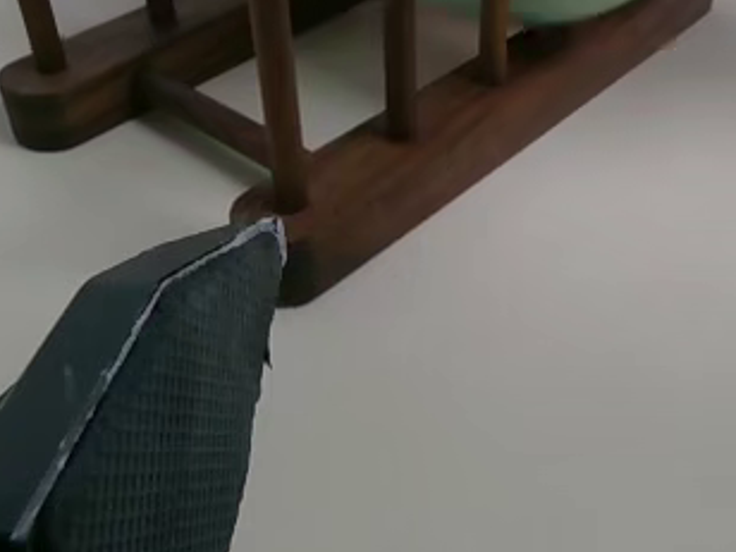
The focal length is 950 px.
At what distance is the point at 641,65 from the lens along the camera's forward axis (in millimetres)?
302

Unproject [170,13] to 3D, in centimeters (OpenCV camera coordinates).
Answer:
(-5.9, -8.0, 29.1)

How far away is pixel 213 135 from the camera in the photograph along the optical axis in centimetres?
26.3

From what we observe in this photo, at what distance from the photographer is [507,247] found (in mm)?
240

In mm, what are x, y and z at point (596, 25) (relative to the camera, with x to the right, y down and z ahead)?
(72, -80, 286)

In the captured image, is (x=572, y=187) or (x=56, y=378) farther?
(x=572, y=187)

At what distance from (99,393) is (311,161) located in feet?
0.560

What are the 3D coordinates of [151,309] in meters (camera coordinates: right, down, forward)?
(-0.016, 0.002, 0.077)

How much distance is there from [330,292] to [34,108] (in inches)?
3.96

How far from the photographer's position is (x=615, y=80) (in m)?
0.295

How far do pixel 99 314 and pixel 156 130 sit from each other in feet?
0.696

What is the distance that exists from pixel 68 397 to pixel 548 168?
211 mm

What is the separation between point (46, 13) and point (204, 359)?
0.207 metres

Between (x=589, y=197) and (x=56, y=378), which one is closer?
(x=56, y=378)

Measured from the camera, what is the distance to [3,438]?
0.068m

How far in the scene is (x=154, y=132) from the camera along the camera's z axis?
0.280 meters

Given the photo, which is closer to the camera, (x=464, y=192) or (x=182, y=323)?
(x=182, y=323)

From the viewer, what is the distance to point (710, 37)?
0.315m

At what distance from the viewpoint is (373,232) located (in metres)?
0.234

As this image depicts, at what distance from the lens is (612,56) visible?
288mm

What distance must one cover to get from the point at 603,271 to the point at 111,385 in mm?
179
